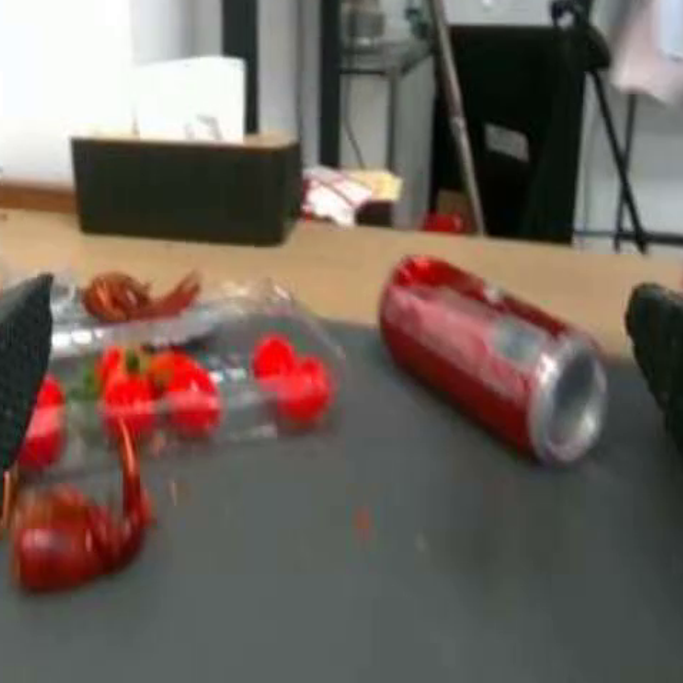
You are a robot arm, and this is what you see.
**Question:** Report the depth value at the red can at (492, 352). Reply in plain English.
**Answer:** The range from the camera to the red can at (492, 352) is 38.2 cm.

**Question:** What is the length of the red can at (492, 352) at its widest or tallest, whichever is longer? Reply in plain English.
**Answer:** The span of the red can at (492, 352) along its longest direction is 14.7 cm.

